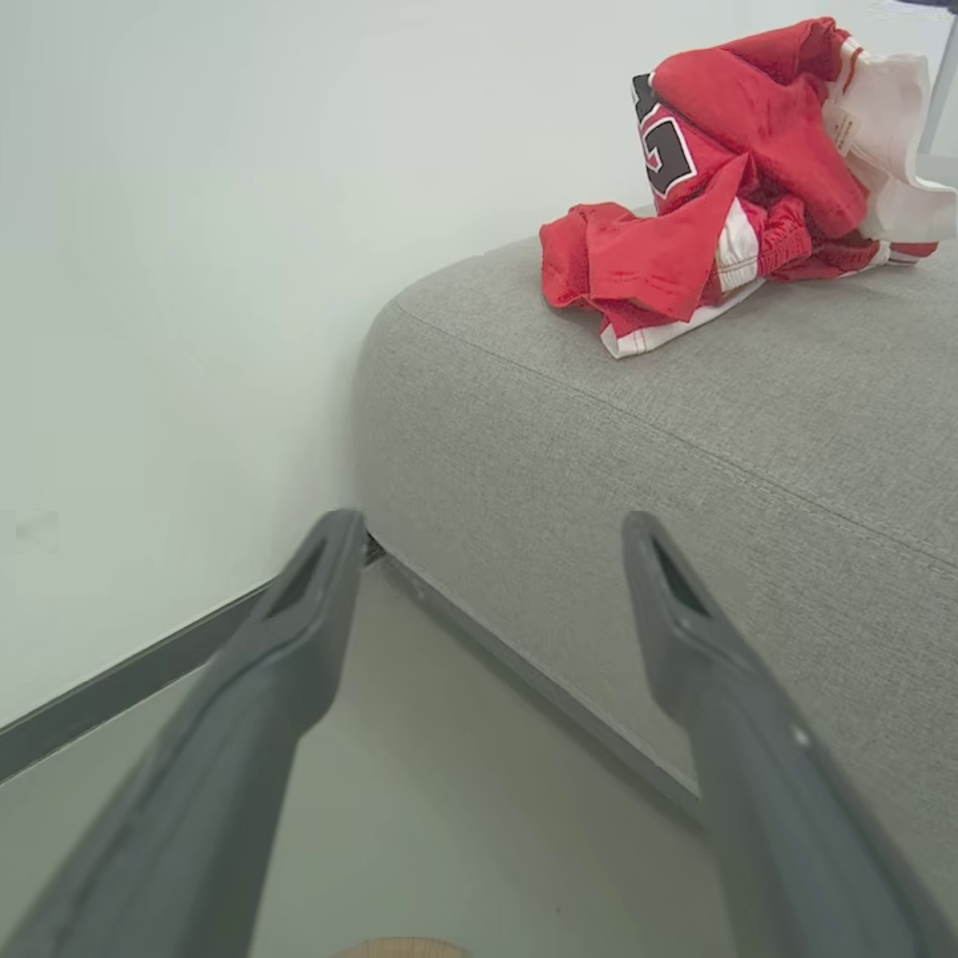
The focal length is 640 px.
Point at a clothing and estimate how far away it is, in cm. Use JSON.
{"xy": [777, 115], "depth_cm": 39.5}
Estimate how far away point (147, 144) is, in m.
0.400
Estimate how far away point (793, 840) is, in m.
0.062
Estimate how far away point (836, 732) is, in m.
0.324
